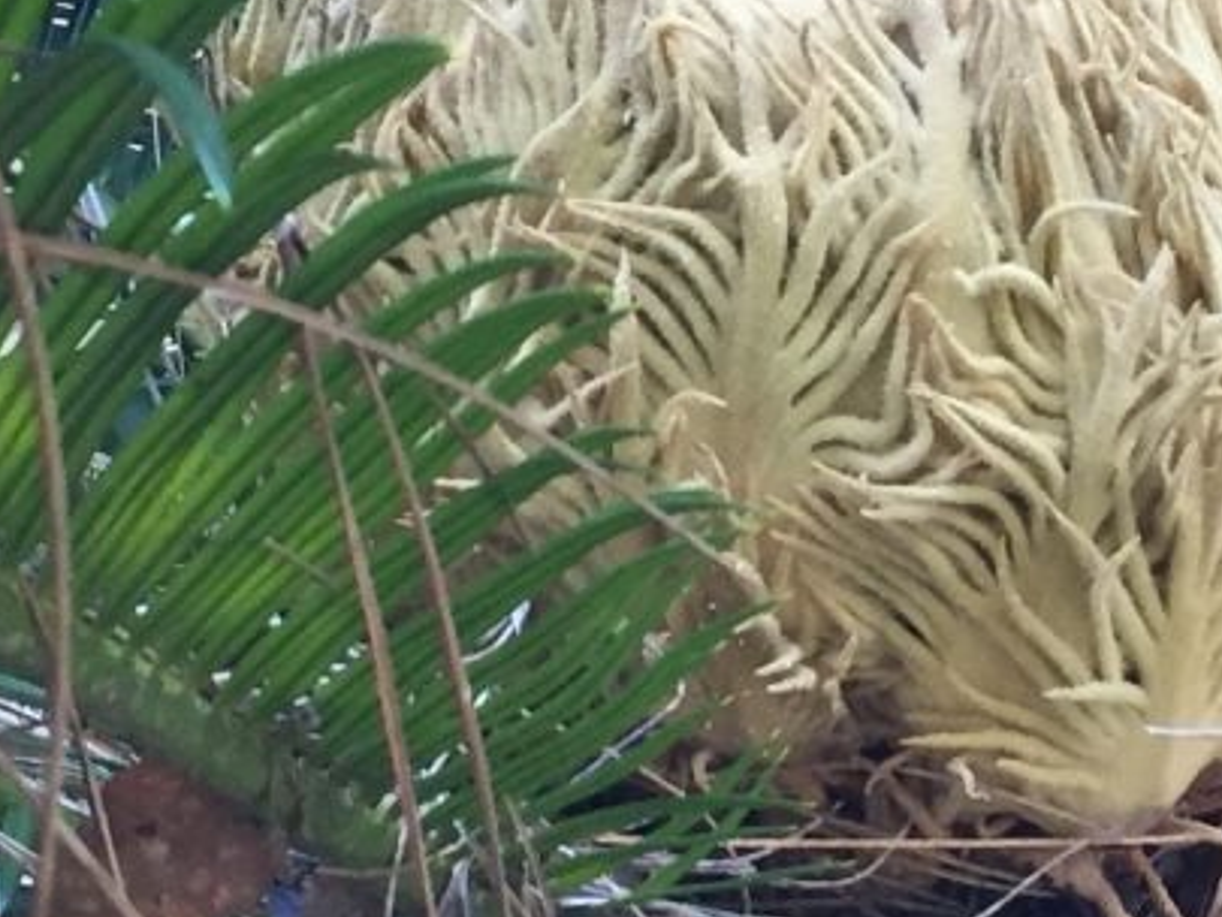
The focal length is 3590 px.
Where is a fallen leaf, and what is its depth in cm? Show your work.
Pixel: (164, 861)
Opposite edges: (55, 885), (276, 840)
Apparent size = √((276 − 55)² + (885 − 840)²) = 226 px
Physical size ≈ 6.1 cm
Distance from the camera = focal length × physical size / apparent size = 3590 × 6.1 / 226 = 96.9 cm
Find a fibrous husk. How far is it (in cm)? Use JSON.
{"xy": [903, 239], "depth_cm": 108.7}
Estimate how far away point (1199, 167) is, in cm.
114.2
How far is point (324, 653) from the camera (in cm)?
95.3
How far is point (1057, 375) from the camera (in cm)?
110.2
